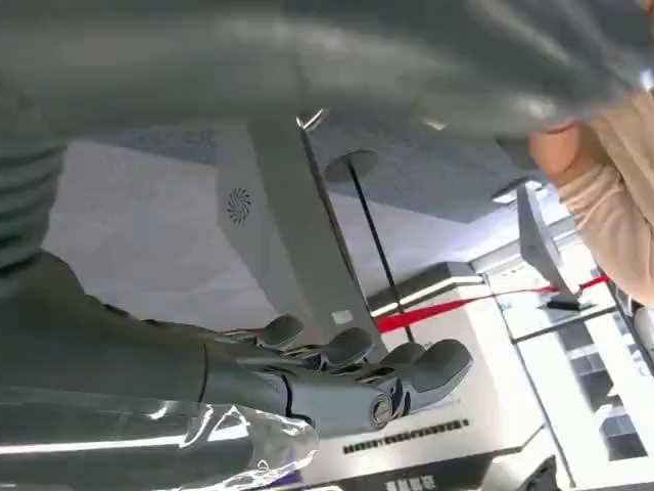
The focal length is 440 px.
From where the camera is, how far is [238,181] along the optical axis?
3.840ft

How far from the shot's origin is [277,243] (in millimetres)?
1079

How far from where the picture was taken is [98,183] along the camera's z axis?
177.3cm

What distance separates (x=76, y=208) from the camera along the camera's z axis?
1.86m

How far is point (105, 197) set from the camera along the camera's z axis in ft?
6.12

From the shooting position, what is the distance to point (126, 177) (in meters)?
1.79

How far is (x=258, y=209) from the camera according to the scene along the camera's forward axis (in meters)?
1.12

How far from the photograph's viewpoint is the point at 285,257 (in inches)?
42.02

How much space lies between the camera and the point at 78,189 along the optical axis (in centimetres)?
176.2
